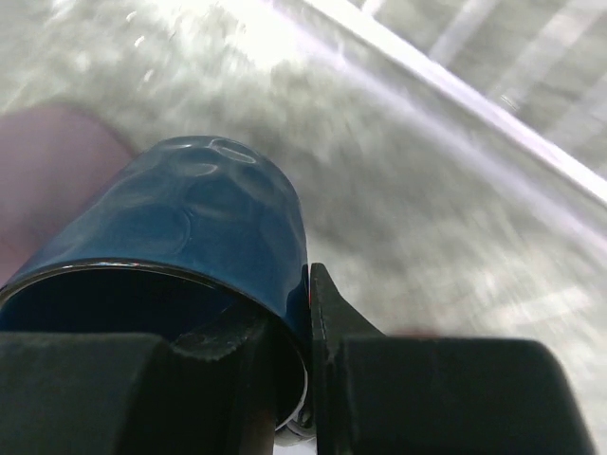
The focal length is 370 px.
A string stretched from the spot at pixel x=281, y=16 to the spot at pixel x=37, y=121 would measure 15.2 cm.
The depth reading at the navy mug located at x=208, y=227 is 10.9 cm.
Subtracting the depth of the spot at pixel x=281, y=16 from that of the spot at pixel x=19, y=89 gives 4.0 cm.
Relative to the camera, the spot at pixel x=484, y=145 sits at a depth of 17.6 cm.
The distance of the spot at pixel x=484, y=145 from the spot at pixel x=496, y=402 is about 16.8 cm.
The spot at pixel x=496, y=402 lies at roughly 3.1 cm from the camera.
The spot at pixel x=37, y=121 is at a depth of 20.7 cm.
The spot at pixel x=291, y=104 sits 18.0 cm from the camera.
